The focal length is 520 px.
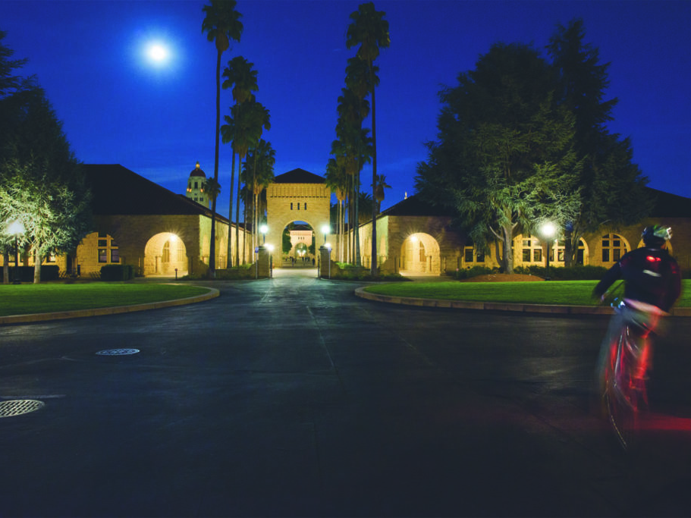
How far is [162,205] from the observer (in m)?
43.4

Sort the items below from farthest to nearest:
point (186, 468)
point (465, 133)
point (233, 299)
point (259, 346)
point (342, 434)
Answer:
1. point (465, 133)
2. point (233, 299)
3. point (259, 346)
4. point (342, 434)
5. point (186, 468)

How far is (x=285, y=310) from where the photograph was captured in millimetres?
15601

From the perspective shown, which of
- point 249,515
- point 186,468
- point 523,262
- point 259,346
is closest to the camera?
point 249,515

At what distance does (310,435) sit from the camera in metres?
4.42

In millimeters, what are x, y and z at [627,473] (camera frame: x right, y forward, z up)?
(1979, 3651, -1506)

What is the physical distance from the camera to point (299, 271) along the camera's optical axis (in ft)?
190

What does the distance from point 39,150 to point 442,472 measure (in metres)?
36.1

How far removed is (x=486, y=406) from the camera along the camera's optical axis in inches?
211

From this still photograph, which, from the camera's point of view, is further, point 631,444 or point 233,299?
point 233,299

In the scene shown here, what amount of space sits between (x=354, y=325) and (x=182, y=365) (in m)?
5.33

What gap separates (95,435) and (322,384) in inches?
103

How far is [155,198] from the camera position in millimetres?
44429

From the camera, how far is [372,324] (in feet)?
40.1

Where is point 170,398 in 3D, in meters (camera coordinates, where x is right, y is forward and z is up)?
(-1.92, 5.63, -1.53)

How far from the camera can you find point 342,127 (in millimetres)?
48158

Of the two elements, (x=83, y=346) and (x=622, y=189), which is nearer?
(x=83, y=346)

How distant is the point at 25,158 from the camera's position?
1258 inches

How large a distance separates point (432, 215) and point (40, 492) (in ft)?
137

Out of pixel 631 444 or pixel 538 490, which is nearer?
pixel 538 490

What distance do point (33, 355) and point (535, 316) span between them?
38.1 ft

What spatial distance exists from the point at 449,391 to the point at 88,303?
1354cm

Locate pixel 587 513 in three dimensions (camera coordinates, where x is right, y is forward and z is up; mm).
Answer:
(1448, 3112, -1526)
